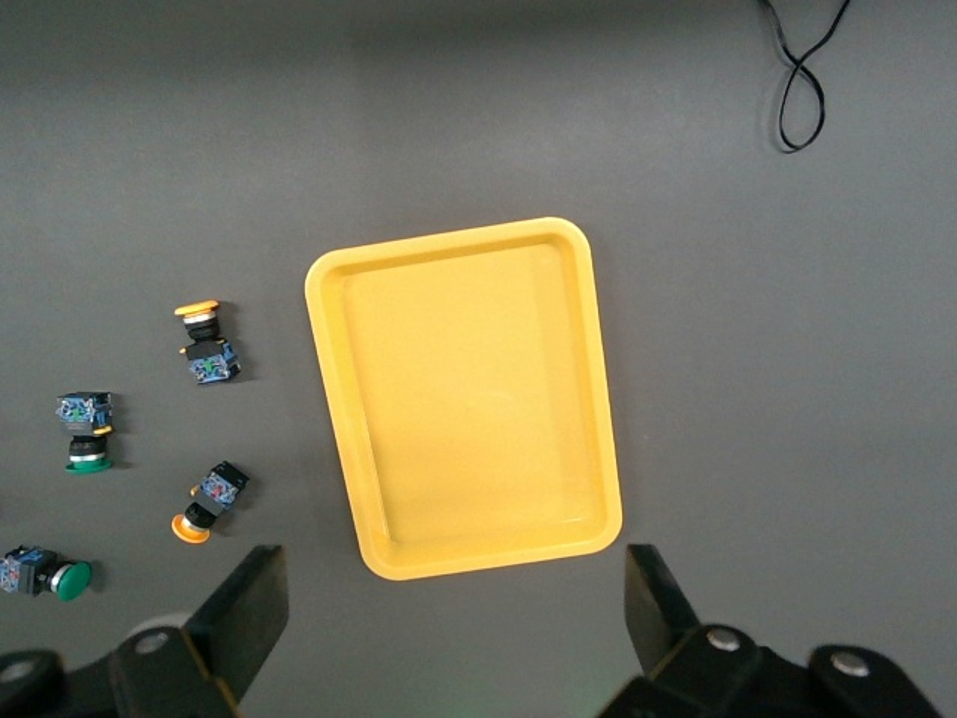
What's the minimum gripper opening that fits around the yellow tray? Tell me briefly.
Best guess: 0.262 metres.
I want to know how far the yellow tray is from the camera. Answer in a sentence.
The depth is 0.567 metres.
